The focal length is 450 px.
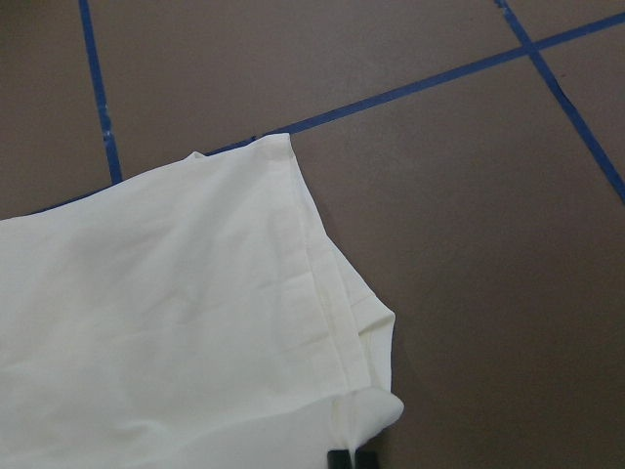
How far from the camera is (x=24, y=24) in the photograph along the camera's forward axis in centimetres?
48.6

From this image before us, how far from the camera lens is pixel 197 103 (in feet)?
1.395

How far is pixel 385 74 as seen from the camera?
16.38 inches

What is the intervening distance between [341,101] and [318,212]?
0.111m

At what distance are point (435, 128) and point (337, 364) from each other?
8.49 inches

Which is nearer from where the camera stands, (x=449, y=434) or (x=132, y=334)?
(x=449, y=434)

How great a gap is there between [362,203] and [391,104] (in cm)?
10.0

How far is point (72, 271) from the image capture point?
374 mm

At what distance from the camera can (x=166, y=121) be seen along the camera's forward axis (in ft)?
1.382

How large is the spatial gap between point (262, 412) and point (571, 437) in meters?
0.209

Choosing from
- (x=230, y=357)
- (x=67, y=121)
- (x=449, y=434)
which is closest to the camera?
(x=449, y=434)

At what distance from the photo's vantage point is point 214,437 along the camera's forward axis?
1.017 ft

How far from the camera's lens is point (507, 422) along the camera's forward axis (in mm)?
304

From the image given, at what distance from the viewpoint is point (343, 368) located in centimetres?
32.5

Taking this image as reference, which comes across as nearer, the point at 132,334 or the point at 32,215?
the point at 132,334

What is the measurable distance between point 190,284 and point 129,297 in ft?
0.167

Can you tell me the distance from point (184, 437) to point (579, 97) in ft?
1.377

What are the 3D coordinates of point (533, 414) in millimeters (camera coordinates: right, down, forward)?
(148, 123, 304)

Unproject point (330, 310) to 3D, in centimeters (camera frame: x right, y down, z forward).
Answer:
(1.3, 5.8, 34.1)

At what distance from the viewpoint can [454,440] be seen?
30.3cm

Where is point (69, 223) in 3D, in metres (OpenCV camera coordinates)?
(-0.210, -0.008, 0.389)

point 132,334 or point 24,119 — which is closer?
point 132,334

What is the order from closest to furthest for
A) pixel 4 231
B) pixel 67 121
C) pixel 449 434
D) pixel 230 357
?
pixel 449 434, pixel 230 357, pixel 4 231, pixel 67 121
